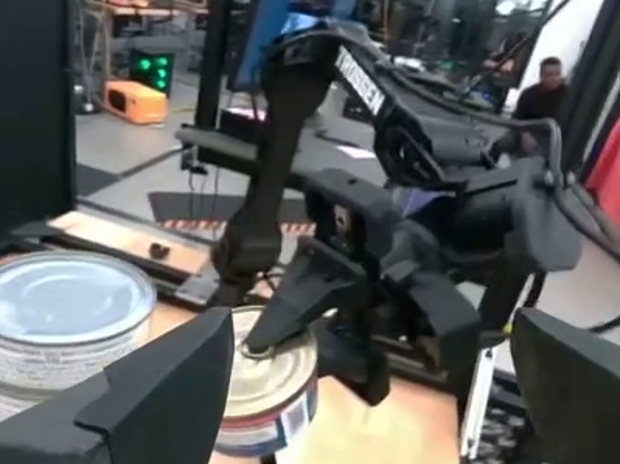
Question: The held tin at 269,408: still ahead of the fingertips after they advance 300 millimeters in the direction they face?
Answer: nope

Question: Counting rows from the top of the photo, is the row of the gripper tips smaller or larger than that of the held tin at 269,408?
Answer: smaller

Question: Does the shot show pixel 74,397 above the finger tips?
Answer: nope

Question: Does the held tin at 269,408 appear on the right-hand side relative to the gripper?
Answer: nope

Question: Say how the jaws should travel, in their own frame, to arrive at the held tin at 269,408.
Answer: left: 39 millimeters, down: 116 millimeters, forward: 127 millimeters

